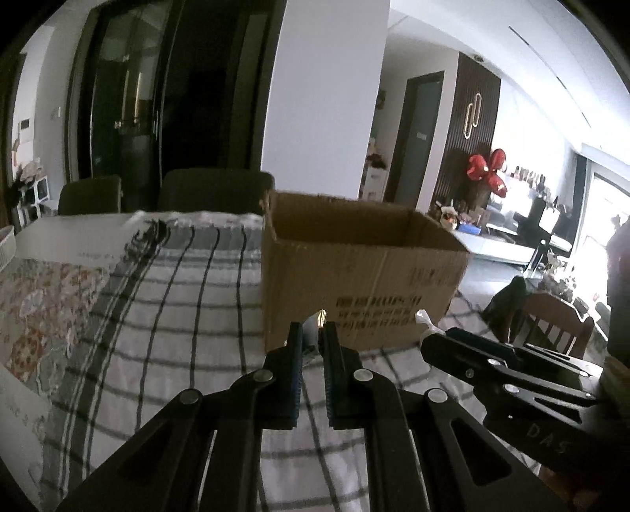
Between the spot at pixel [322, 66] and the spot at pixel [513, 318], the object deeper in the scene is the spot at pixel [322, 66].
Between the spot at pixel [340, 399] and the spot at pixel [475, 288], the object deeper in the scene is the spot at pixel [475, 288].
Between the spot at pixel [378, 425] and the spot at pixel [316, 117], the object deeper in the scene is the spot at pixel [316, 117].
The spot at pixel [320, 306] is at a depth of 22.8 cm.
